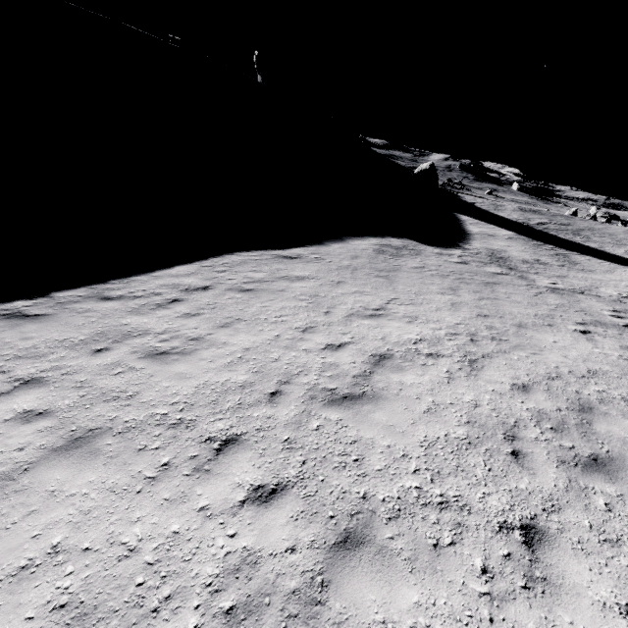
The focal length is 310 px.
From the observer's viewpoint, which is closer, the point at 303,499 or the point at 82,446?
the point at 303,499

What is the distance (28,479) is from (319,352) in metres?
5.27

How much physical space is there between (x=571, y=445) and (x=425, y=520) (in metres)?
3.33

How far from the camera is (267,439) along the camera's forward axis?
500cm

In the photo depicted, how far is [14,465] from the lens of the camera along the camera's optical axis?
4.30 metres

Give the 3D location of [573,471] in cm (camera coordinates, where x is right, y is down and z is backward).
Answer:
(400, 243, -484)

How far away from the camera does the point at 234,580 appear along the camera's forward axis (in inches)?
128

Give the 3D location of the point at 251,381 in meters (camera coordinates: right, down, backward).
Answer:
(-1.25, 1.35, -6.31)

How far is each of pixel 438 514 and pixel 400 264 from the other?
12.8m

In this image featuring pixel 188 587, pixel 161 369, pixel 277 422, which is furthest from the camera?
pixel 161 369

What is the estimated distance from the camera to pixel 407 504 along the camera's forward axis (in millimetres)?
4113

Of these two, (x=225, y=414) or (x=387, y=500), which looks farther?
(x=225, y=414)

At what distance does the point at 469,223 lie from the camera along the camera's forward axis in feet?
107

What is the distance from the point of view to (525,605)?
3.18 metres

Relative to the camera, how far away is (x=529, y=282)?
16281 mm

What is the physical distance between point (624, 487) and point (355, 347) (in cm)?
507

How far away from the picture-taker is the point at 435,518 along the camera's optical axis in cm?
396

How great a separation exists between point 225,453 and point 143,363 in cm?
316

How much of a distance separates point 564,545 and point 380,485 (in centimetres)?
221

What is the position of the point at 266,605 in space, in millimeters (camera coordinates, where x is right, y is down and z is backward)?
(-465, 2851, -3066)

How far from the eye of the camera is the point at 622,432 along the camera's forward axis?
585cm

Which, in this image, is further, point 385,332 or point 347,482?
point 385,332

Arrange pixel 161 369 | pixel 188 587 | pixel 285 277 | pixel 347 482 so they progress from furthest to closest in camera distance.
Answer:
pixel 285 277, pixel 161 369, pixel 347 482, pixel 188 587
